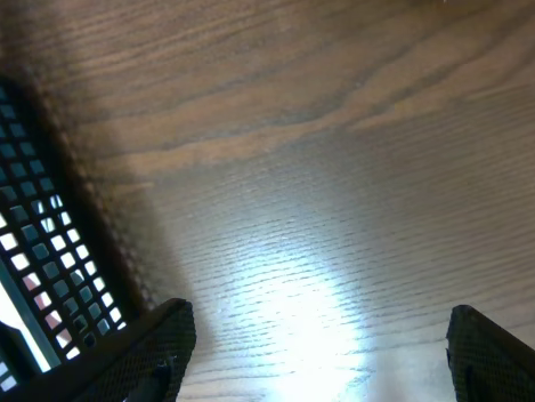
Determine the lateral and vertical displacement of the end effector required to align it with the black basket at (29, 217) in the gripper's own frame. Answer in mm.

Move 170 mm left and 30 mm down.

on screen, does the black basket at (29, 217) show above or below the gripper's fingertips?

In the 2D image, the black basket at (29, 217) is above the gripper's fingertips.

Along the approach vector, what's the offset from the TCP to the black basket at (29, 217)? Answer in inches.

Around 4.6 in to go.

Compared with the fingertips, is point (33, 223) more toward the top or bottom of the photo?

Point (33, 223) is nearer the top of the photo than the fingertips.

